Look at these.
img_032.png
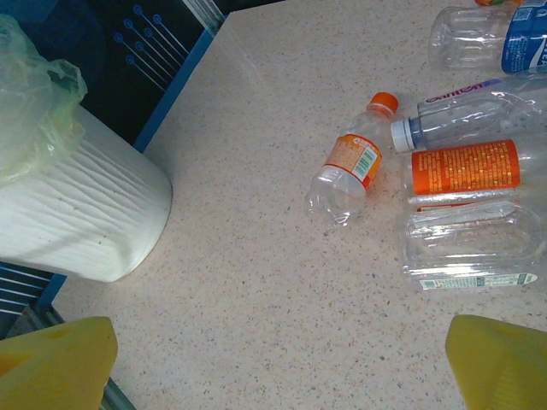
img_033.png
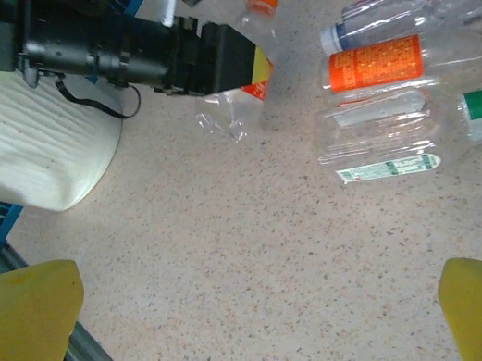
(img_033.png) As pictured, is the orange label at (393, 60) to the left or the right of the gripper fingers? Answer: Right
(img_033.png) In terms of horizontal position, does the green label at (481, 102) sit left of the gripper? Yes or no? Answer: No
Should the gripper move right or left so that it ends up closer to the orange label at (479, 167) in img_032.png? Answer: Right
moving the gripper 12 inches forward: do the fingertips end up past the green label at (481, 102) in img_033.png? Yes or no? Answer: Yes
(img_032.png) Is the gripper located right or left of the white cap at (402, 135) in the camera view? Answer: Left
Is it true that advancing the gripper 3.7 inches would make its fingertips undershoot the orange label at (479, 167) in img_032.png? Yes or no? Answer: Yes
